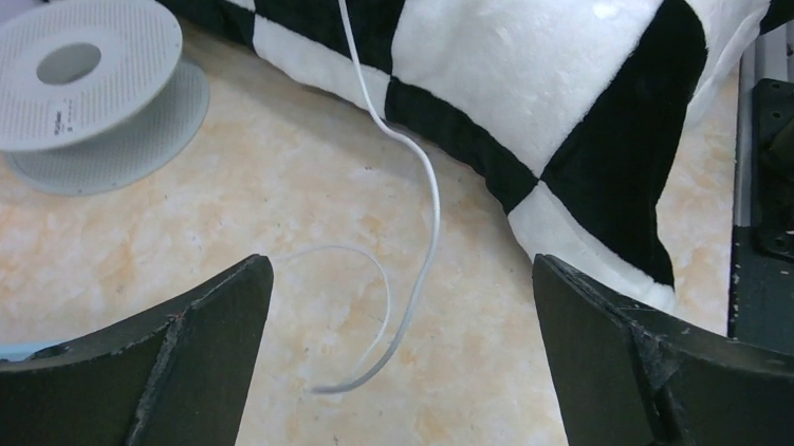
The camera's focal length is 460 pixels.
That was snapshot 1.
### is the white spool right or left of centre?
Left.

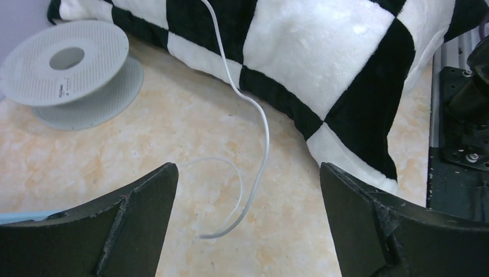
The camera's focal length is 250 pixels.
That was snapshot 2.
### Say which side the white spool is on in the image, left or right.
Left.

